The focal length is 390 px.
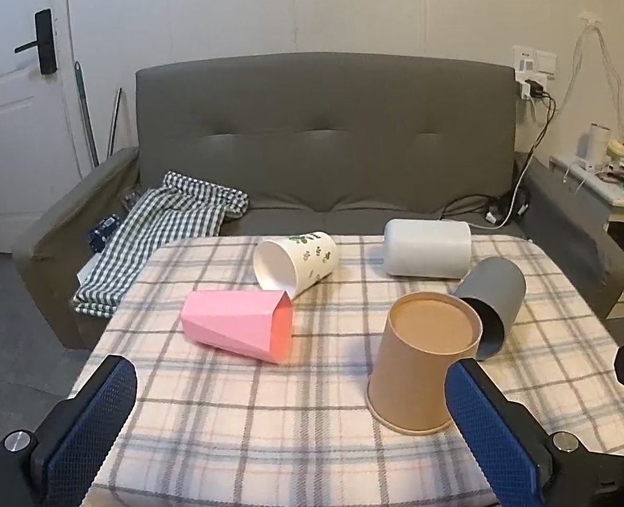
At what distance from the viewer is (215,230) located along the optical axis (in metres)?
0.922

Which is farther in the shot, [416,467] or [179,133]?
[179,133]

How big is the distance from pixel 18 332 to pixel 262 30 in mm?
1323

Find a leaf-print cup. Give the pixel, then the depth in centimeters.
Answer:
(295,261), 39.9 centimeters

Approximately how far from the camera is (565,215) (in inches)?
31.15

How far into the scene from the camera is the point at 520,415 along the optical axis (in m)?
0.076

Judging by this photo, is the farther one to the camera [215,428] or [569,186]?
[569,186]

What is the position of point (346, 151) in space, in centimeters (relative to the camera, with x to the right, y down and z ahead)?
(9.8, -28.6, 105.4)

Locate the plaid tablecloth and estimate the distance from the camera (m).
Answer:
(242, 418), 0.294 m

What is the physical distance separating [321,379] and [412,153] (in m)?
0.859

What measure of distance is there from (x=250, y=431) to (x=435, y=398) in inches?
5.77

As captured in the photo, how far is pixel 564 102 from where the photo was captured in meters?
1.044

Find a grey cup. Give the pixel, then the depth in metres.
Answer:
(491, 302), 0.318 metres

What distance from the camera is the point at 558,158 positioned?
44.00 inches

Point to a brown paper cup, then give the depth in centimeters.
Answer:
(420, 365), 25.0 centimeters

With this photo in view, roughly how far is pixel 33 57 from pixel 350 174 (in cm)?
126.1

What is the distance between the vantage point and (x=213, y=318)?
1.103 feet

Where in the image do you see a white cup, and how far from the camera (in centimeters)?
[426, 248], 43.4 centimeters

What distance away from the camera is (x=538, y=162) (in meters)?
1.033

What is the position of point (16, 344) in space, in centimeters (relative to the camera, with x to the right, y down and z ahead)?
(-101.9, 32.1, 101.7)

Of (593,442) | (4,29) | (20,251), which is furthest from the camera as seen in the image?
(4,29)

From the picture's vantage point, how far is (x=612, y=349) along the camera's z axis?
33.3 cm

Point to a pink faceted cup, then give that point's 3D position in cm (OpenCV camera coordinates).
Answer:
(238, 324), at (-6.4, 6.3, 32.9)
